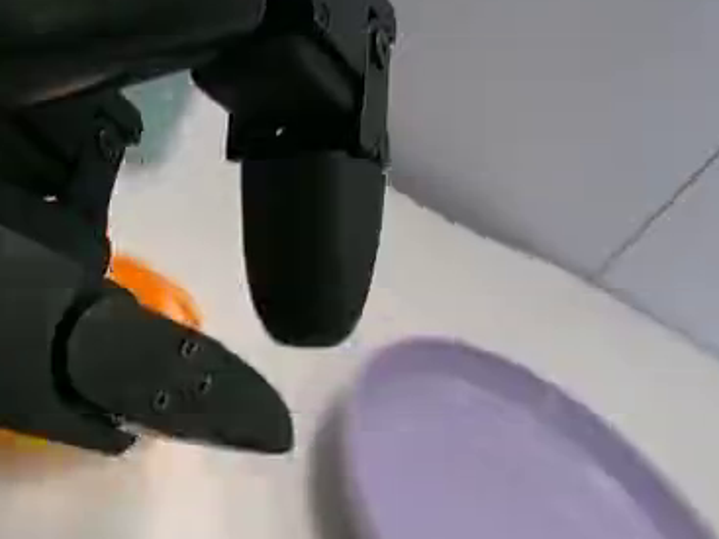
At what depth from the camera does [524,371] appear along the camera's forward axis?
38.7cm

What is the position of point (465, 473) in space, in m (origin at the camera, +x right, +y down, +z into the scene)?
(0.042, 0.083, 0.324)

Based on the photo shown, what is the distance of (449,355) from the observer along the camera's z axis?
0.366m

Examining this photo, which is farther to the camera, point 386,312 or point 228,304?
point 386,312

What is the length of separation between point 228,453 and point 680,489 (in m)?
0.293

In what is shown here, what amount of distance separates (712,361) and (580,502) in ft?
1.113

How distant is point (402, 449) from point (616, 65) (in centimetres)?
34.1

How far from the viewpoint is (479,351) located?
1.232ft

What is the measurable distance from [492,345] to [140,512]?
24.9cm

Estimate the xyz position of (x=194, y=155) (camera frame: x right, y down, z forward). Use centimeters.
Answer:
(-8.2, -5.7, 37.8)

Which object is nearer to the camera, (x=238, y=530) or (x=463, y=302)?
(x=238, y=530)

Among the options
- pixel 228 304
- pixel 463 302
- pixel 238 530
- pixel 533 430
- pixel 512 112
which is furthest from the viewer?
pixel 512 112

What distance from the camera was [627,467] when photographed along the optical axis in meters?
0.379

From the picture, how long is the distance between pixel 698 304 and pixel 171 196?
0.462 meters

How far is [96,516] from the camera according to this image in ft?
0.689

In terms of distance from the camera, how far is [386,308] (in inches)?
15.31

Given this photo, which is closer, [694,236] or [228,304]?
[228,304]

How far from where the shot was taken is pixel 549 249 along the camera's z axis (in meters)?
0.617

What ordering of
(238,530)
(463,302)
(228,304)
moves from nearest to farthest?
(238,530)
(228,304)
(463,302)

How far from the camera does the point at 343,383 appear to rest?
323 mm

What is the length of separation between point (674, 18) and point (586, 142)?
9.9cm

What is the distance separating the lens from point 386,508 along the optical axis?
11.01 inches

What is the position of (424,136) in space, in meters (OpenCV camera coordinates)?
(0.046, -0.099, 0.573)
